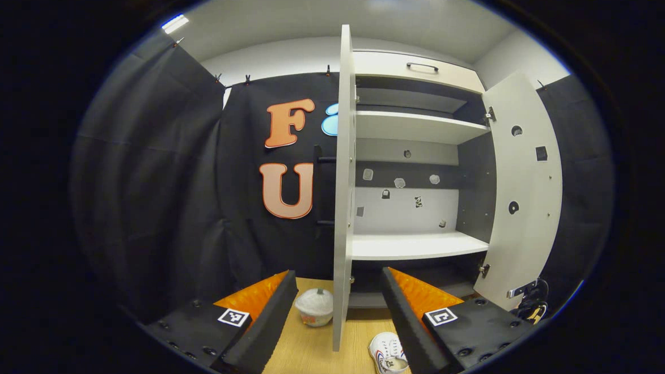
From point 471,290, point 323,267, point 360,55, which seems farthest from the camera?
point 323,267

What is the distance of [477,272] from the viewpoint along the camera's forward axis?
0.41 metres

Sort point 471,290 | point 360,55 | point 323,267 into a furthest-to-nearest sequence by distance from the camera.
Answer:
point 323,267, point 360,55, point 471,290

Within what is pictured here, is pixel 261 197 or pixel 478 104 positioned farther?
pixel 261 197

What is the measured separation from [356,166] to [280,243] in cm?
57.2

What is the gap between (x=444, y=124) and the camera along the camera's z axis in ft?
1.60

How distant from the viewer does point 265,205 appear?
87.0 cm

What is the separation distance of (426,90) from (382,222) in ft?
2.04

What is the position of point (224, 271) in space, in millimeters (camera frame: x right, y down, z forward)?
(-555, 485, 706)

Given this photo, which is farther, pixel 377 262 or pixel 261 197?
pixel 261 197

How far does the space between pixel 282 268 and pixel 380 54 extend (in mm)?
1219

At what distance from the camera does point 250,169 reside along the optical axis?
0.90m

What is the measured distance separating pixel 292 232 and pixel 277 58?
4.694 ft

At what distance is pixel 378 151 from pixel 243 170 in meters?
0.70

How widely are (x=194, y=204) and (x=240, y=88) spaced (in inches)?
35.09

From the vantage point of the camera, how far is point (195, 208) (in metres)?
0.64

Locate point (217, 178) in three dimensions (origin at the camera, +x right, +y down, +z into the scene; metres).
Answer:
(-0.597, -0.053, 0.804)

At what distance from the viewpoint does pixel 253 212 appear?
2.882 ft

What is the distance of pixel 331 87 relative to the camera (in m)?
0.90

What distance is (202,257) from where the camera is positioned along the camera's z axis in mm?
614

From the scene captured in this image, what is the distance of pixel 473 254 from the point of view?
18.47 inches

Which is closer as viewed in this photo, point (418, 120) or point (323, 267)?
point (418, 120)

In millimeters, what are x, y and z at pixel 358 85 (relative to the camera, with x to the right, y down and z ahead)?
(94, -433, 575)
